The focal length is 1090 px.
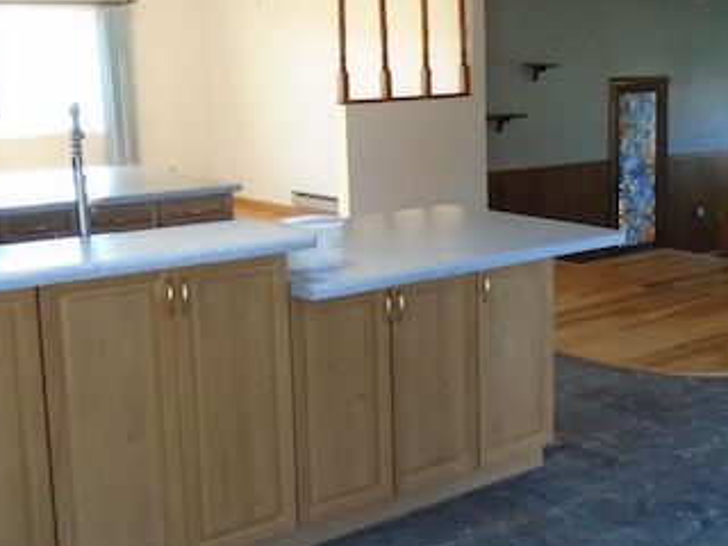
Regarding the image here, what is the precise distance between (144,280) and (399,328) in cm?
88

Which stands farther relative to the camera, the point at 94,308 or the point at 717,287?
the point at 717,287

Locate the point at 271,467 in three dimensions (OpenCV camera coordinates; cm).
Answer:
(-26, 57, 323)

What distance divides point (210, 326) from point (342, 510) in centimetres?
77

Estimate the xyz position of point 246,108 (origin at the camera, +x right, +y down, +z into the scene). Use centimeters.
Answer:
(-102, -146, 974)

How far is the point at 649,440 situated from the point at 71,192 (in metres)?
2.90

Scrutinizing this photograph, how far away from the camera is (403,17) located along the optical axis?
24.9 feet

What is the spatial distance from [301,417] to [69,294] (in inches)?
32.3

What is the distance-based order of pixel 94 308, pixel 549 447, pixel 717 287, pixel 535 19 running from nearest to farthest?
1. pixel 94 308
2. pixel 549 447
3. pixel 717 287
4. pixel 535 19

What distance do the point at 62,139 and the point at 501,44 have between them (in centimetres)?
384

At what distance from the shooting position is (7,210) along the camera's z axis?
4.87 metres

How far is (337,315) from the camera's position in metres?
3.31

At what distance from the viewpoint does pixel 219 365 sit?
308 cm

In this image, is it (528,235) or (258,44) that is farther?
(258,44)

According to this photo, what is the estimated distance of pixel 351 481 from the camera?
3409 millimetres

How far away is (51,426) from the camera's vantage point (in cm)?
284

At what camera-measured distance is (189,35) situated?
33.4 feet

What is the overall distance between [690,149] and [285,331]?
7.90 meters

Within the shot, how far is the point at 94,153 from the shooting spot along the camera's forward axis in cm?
998

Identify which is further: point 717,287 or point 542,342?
point 717,287

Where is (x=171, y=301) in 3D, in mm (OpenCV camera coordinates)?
(-505, 75, 2961)

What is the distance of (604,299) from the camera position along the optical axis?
658cm

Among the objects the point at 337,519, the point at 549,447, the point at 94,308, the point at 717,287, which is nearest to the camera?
the point at 94,308
